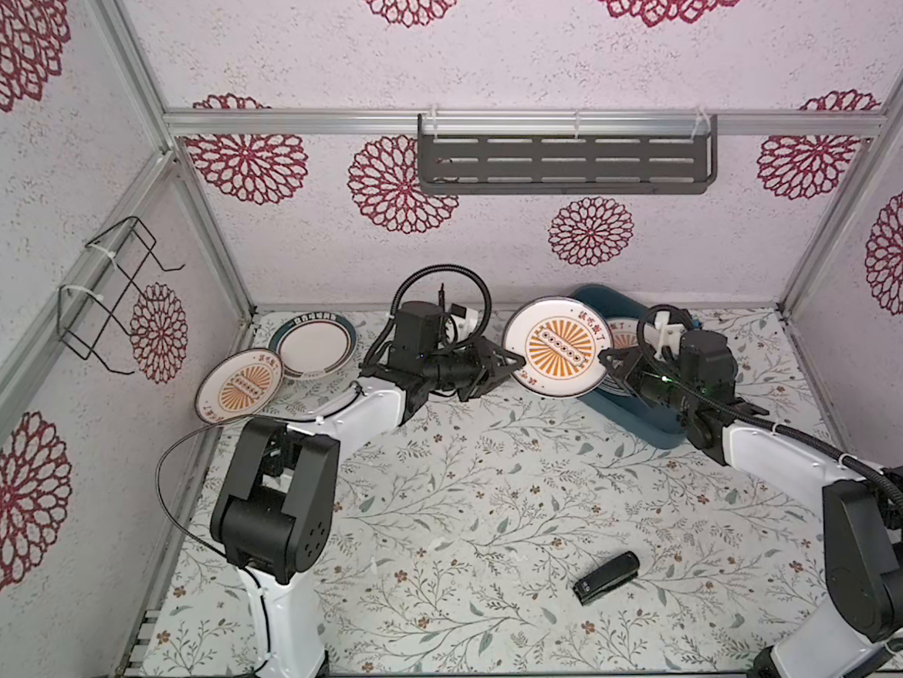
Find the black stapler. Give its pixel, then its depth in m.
(624, 568), 0.848 m
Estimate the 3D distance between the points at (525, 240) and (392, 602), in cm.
71.5
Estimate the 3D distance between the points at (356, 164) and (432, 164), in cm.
13.6
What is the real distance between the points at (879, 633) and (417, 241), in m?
0.962
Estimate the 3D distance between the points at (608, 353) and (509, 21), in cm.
51.8
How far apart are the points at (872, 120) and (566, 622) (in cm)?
94.8
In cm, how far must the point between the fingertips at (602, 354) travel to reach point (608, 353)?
1.6
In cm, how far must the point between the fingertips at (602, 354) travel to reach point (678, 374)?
17.4
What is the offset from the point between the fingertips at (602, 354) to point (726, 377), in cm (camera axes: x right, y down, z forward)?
11.9, 3.2, -19.4
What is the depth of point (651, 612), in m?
0.841
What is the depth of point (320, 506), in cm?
52.7
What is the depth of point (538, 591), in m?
0.864
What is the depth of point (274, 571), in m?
0.538
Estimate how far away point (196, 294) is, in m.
1.081
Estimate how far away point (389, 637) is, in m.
0.819
